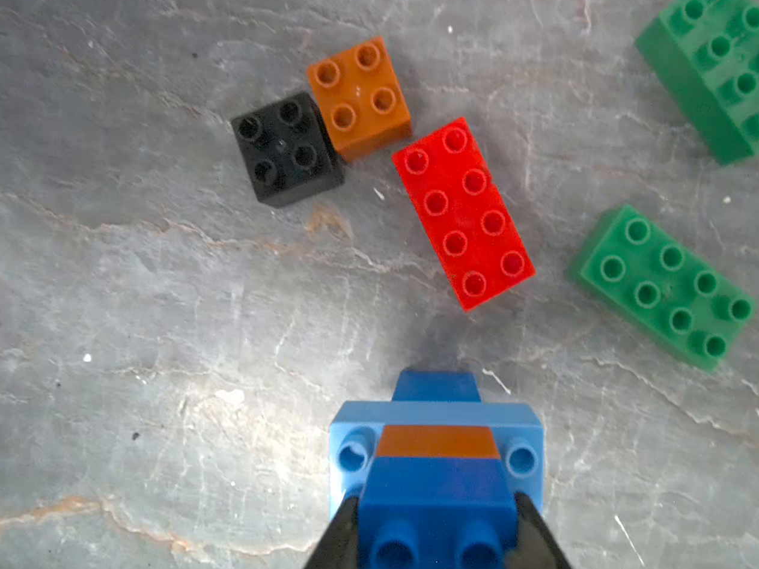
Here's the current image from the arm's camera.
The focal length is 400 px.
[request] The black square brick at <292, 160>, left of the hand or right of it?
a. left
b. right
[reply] a
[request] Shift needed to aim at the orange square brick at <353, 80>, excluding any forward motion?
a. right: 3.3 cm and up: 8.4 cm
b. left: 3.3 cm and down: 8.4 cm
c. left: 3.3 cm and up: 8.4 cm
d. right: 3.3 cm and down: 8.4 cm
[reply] c
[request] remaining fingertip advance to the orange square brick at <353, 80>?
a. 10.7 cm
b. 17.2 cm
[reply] a
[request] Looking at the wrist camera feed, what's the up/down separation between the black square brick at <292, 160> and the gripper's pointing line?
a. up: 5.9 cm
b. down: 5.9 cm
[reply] a
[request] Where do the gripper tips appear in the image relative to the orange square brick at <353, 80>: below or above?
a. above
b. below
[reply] b
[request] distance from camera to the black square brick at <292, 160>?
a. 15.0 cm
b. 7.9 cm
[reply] a
